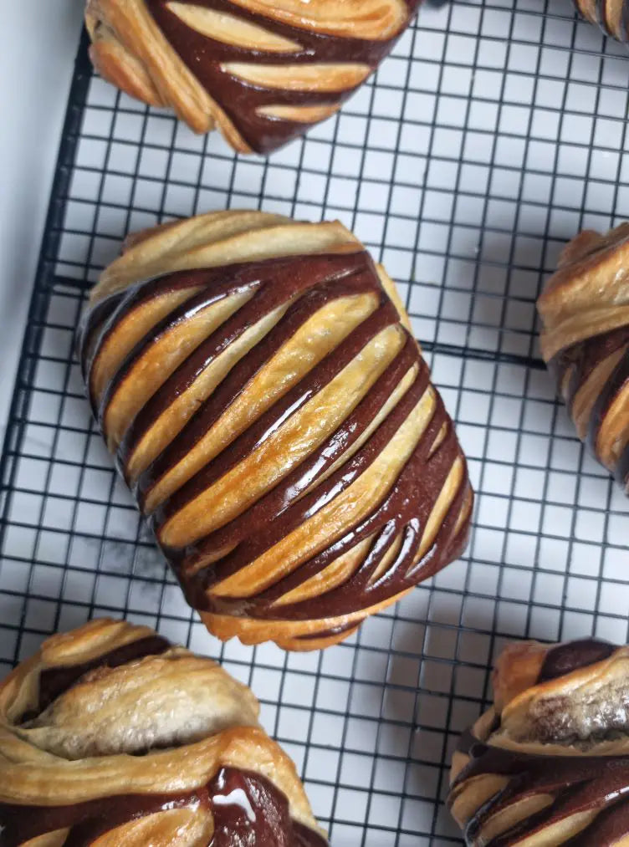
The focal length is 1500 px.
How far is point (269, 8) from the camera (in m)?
0.38
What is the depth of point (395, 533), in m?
0.38
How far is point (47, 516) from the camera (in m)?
0.43
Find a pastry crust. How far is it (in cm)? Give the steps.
Position in the image: (273, 421)
Endpoints: (172, 225), (372, 611)
Size in the image = √((372 − 172)² + (611 − 225)²) = 435 px
Real size ≈ 11.0 cm
Depth = focal length × real size ÷ size in the image = 1500 × 11.0 ÷ 435 = 37.9 cm
